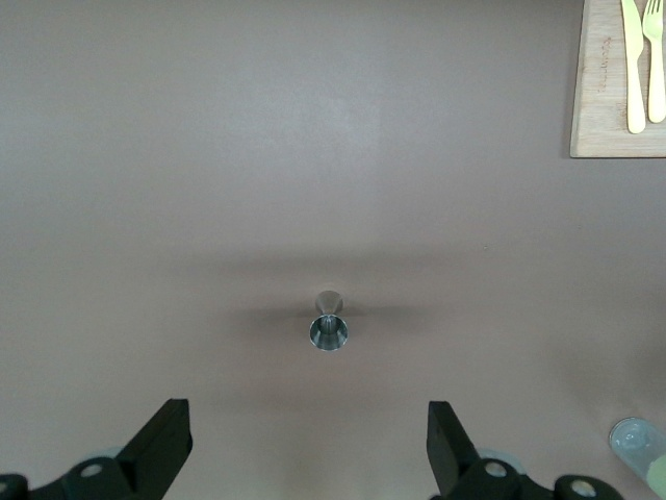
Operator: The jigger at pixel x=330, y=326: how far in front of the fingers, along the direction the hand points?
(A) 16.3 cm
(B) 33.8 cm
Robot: B
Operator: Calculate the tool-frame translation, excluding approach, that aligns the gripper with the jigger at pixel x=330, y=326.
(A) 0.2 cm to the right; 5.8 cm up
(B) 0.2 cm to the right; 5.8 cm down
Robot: B
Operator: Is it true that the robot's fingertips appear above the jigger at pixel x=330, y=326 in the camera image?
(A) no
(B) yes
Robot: A
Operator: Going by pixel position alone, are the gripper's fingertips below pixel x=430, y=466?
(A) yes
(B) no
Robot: B
